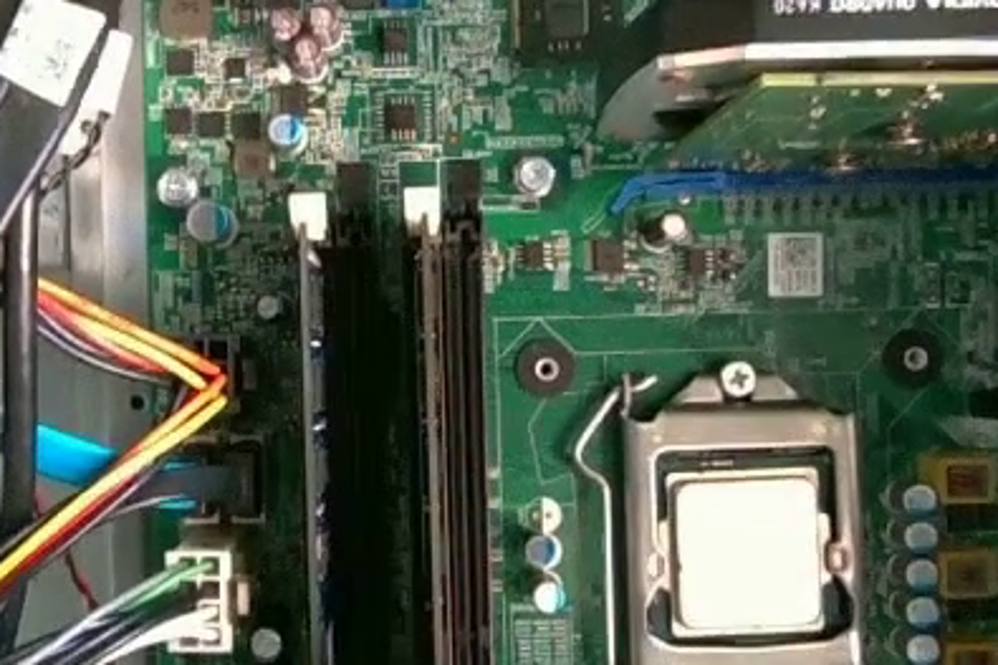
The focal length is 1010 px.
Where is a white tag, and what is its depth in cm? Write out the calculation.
Position in the image: (54, 34)
Edges: (26, 90), (67, 3)
Size in the image = √((67 - 26)² + (90 - 3)²) = 96 px
True size ≈ 1.3 cm
Depth = focal length · true size / size in the image = 1010 · 1.3 / 96 = 13.7 cm
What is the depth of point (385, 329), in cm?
19.5
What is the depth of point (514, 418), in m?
0.200
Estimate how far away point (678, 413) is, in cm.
19.5
